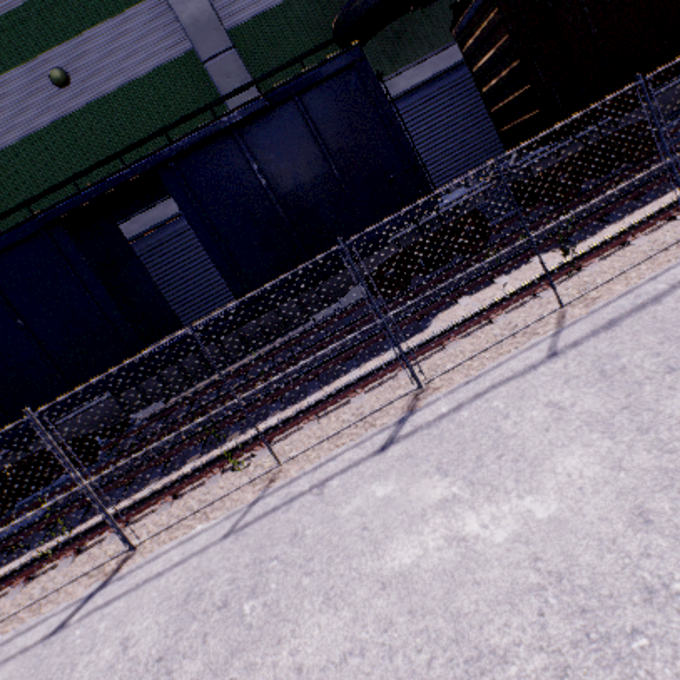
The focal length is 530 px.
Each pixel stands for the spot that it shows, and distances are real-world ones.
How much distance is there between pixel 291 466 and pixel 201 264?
34.7 ft

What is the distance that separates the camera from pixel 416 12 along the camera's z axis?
1467 centimetres

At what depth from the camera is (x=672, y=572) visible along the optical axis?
9.89ft

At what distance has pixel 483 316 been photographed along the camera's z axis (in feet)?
24.7

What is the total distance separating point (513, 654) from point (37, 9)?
57.8 ft

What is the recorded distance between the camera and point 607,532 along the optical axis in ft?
11.7

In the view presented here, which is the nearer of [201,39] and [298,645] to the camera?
[298,645]

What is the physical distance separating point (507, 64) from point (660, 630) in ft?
37.2

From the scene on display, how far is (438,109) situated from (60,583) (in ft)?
47.0

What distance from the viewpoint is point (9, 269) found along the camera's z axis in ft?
35.4

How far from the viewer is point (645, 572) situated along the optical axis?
3116 millimetres

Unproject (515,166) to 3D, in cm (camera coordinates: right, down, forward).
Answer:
(372, -366, 1082)

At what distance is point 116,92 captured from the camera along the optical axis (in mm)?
14943

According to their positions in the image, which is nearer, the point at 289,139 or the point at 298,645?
the point at 298,645

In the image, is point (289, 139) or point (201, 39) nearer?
point (289, 139)

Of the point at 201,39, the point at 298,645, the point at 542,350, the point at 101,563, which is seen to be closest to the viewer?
the point at 298,645

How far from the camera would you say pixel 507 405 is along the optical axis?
214 inches

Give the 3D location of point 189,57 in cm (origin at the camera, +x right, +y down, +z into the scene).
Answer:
(-393, -759, 1480)

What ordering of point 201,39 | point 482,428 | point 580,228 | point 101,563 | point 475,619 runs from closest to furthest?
point 475,619, point 482,428, point 101,563, point 580,228, point 201,39

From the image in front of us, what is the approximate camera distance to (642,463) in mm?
3931

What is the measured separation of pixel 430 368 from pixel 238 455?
301 centimetres

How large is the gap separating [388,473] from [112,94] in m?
13.9

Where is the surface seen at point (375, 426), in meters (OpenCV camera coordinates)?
(0.47, 1.07, 6.63)
